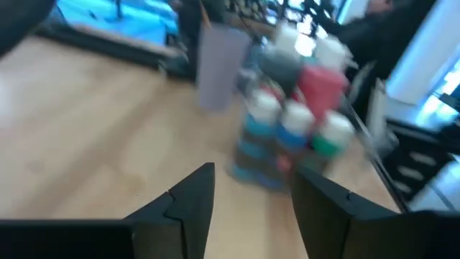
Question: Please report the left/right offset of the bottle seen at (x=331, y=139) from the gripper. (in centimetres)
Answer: right: 9.2 centimetres

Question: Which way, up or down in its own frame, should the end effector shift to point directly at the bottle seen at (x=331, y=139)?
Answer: down

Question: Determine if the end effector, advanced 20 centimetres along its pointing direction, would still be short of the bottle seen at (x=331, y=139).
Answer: no

